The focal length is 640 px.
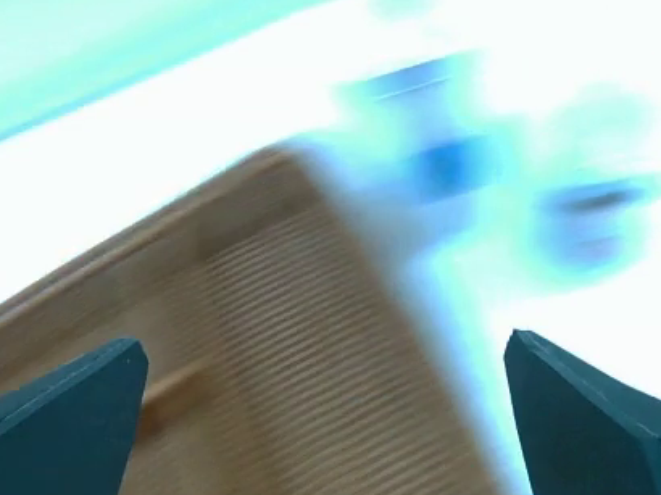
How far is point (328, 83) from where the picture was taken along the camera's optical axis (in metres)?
0.458

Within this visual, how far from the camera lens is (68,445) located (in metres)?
0.109

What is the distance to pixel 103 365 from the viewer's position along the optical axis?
0.412 feet

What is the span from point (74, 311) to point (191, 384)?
94 mm

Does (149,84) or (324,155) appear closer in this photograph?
(324,155)

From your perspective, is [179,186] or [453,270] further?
[179,186]

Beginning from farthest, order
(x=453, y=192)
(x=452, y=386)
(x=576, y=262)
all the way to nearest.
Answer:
1. (x=453, y=192)
2. (x=576, y=262)
3. (x=452, y=386)

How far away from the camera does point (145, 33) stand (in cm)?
53.2

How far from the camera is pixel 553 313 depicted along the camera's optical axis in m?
0.341

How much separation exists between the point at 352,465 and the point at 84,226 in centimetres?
27.8

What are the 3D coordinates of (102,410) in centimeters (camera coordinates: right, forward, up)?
(-4.5, 12.4, -3.2)

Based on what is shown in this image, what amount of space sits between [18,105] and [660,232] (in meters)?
0.517

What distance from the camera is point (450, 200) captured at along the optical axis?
0.388 m

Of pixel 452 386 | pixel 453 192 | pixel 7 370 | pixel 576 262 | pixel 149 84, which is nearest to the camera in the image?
pixel 452 386

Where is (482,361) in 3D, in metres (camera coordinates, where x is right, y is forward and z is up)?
(0.083, 0.343, -0.063)

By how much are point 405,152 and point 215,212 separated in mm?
126

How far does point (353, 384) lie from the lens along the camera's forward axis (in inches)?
13.70

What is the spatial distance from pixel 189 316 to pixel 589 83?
11.32 inches

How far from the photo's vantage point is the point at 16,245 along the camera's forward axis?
1.621 ft

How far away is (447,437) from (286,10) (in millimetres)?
353

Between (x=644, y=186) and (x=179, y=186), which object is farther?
(x=179, y=186)

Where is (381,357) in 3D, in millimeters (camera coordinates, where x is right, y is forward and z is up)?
(28, 347, -60)

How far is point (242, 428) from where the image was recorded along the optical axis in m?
0.358
